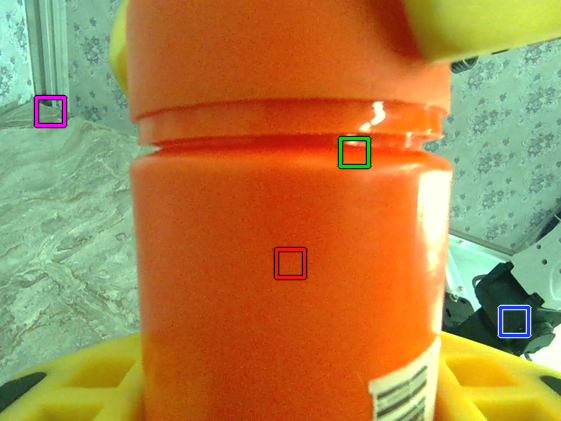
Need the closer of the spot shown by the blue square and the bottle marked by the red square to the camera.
bottle marked by the red square

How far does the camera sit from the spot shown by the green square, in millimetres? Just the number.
50

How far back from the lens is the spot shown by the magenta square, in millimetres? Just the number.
583

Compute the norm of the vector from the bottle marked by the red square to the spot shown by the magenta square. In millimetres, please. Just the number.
693

